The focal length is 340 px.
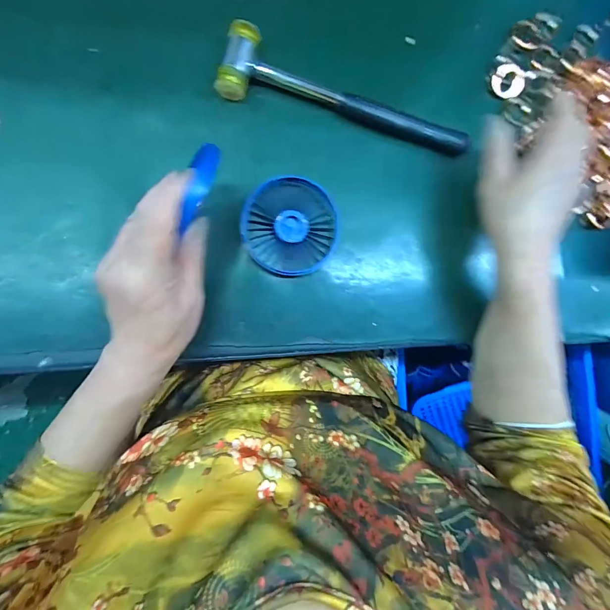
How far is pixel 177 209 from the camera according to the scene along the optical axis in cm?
21.1

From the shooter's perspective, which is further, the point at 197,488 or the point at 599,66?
the point at 599,66

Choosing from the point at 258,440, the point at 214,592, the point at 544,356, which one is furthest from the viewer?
the point at 544,356

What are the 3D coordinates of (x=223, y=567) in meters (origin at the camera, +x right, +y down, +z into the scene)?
(-0.040, 0.128, 0.166)

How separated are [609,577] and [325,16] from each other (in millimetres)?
469

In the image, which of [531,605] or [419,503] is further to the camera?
[419,503]

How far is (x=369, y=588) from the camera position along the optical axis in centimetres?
16.2

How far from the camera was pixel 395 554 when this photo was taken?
0.182 m

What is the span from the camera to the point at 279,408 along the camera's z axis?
26.6cm

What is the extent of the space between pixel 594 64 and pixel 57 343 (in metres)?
0.583

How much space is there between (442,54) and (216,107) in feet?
0.770

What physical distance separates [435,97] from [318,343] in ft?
0.900

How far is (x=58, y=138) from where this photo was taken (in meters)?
0.289

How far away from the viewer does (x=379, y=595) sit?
0.526 feet

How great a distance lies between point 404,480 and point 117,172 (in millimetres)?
332

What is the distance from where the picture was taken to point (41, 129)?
288 mm

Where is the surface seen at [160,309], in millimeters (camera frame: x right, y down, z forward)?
(-96, 3, 226)

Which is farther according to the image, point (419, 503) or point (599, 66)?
point (599, 66)

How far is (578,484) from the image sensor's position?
0.845 ft

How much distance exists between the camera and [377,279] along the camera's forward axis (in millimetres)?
332

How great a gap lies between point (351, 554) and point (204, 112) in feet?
1.151

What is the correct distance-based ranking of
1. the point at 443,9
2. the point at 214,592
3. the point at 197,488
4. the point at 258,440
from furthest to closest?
the point at 443,9, the point at 258,440, the point at 197,488, the point at 214,592

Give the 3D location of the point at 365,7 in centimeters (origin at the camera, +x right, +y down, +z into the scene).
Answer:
(6.0, -29.4, 33.6)
